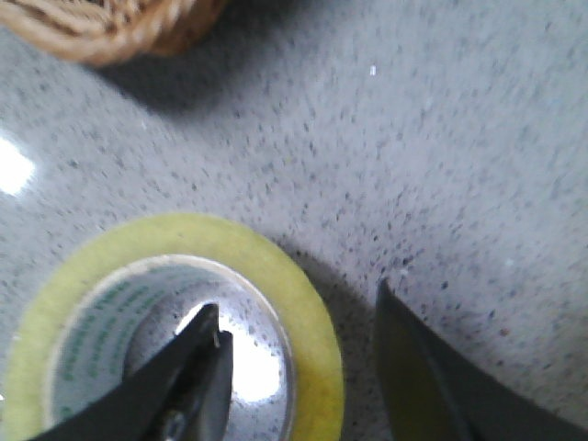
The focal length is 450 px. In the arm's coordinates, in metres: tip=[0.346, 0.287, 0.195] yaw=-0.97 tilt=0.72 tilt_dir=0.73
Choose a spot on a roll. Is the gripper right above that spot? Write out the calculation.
Roll: at (312, 349)
Going straight down, the gripper lands at: (312, 342)
Error right in the image ≈ 0.000 m
Error up in the image ≈ -0.002 m
Image right, in the arm's axes = (cos(yaw), sin(yaw)) = (cos(-0.97), sin(-0.97)) = (0.565, -0.825)
Image up, in the arm's axes = (-sin(yaw), cos(yaw)) = (0.825, 0.565)
Move = error right * image right + error up * image up = 0.000 * (0.565, -0.825) + (-0.002) * (0.825, 0.565) = (-0.002, -0.001) m
Target = tip + move = (0.346, 0.287) + (-0.002, -0.001) = (0.344, 0.286) m
Length of the move = sqrt((-0.002)^2 + (-0.001)^2) = 0.002 m
Lined up (within 0.02 m)? 0.002 < 0.02, so yes
